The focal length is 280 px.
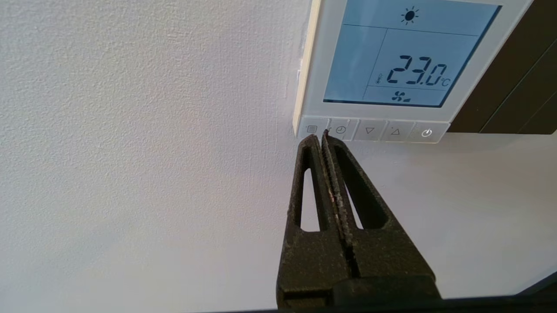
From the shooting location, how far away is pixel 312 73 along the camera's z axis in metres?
0.129

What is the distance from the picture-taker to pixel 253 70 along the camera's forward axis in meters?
0.144

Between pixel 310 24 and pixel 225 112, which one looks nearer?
pixel 310 24

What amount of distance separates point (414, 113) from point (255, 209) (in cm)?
13.3

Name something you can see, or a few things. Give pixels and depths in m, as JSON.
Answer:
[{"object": "buttons", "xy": [370, 130], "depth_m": 0.154}]

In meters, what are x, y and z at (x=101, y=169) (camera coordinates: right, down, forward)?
(-0.111, 0.008, 0.176)

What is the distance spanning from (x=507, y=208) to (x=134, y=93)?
0.311m

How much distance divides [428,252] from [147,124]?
0.944ft

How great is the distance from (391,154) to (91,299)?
319mm

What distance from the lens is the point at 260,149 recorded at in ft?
0.590

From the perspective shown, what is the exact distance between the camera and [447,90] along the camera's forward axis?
14.0 cm

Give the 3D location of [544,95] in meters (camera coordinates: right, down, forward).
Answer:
(0.148, -0.034, 0.154)

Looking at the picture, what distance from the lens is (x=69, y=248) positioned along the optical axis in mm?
227

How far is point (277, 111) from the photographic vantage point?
16.2 centimetres

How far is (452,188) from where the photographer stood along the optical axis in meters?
0.223

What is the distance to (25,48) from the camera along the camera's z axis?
0.407ft

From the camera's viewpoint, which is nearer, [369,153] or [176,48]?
[176,48]

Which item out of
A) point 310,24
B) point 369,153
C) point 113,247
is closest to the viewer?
point 310,24
